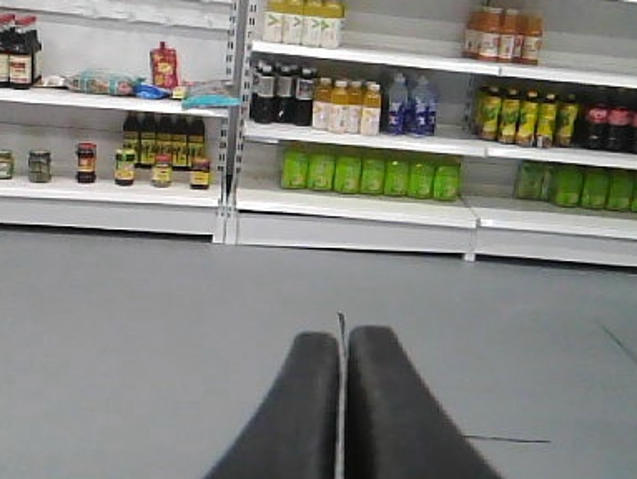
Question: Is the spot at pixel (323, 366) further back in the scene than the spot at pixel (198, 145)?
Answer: No.

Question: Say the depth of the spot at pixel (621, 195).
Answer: About 3.09 m.

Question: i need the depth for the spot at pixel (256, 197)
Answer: About 2.88 m.

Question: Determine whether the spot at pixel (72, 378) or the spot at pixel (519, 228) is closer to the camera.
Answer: The spot at pixel (72, 378).

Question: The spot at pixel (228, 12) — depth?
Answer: About 2.83 m.

